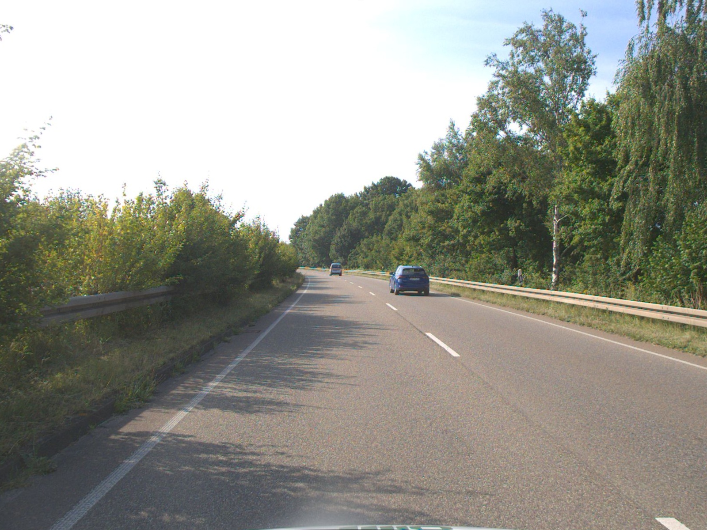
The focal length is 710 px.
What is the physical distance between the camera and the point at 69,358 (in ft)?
28.4

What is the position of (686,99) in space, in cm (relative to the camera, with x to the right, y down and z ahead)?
(980, -464, 2089)

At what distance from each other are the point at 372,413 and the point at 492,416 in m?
1.22

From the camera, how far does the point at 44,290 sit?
237 inches

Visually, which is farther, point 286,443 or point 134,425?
point 134,425

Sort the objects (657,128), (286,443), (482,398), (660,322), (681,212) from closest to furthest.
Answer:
(286,443) → (482,398) → (660,322) → (657,128) → (681,212)

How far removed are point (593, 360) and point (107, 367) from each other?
7.57 m

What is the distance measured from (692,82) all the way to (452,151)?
3773cm

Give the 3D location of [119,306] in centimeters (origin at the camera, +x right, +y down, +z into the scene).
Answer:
(-368, 62, 1124)

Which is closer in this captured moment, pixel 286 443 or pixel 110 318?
pixel 286 443

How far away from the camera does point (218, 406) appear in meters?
7.70

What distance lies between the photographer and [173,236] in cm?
1354

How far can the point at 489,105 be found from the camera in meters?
33.4

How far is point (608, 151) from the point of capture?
2513 cm

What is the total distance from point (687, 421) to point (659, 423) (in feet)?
1.36

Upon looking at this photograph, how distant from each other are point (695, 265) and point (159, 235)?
1454cm

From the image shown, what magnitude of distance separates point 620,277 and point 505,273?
12.3 metres

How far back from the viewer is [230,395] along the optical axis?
8.36m

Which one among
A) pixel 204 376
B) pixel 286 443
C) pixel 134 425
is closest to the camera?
pixel 286 443

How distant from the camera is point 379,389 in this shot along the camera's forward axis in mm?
8811

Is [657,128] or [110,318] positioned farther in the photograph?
[657,128]

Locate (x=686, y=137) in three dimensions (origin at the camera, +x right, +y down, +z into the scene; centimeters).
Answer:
(982, -359, 2099)

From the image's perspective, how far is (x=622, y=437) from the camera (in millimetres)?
6429
